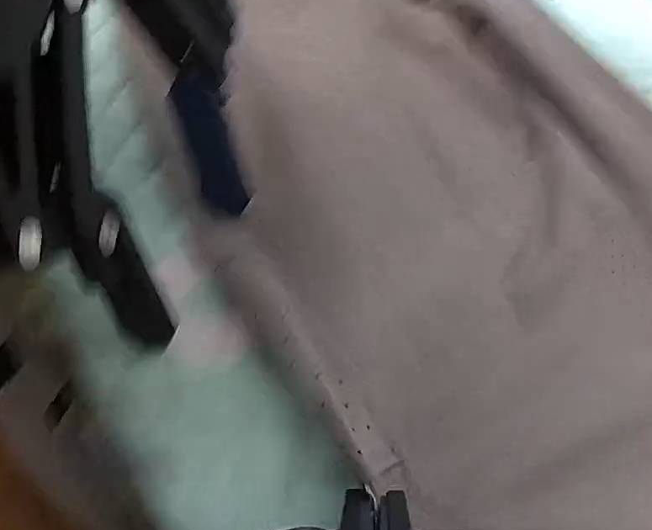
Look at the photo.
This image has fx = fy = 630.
How far is the surface at [381, 64] away from the surface at [249, 119]?
(A) 9.4 cm
(B) 29.5 cm
(C) 13.8 cm
(D) 20.2 cm
(A)
Next: the surface at [166, 11] or the surface at [381, 64], which is closer to the camera?
(A) the surface at [166, 11]
(B) the surface at [381, 64]
(A)
how about the surface at [526, 47], is it farther than 20 cm from the camera
(A) No
(B) Yes
(B)
how far is it the surface at [497, 60] to the surface at [419, 80]
(A) 70.0 cm
(B) 16.9 cm
(C) 8.3 cm
(D) 34.4 cm
(C)
For my depth test, please say which of the surface at [497, 60] and the surface at [249, 119] is the farther object.
(A) the surface at [497, 60]
(B) the surface at [249, 119]
(A)
What's the depth of the surface at [419, 80] in this frame?
(A) 352.8 cm
(B) 73.1 cm
(C) 33.3 cm
(D) 160.6 cm
(C)
So how far away from us is the surface at [266, 99] in this picture?
(A) 28.4 cm
(B) 15.2 cm
(A)
Estimate the distance that separates the surface at [266, 99] and the surface at [526, 47].
(A) 5.1 cm
(B) 10.1 cm
(C) 19.9 cm
(D) 2.6 cm
(C)
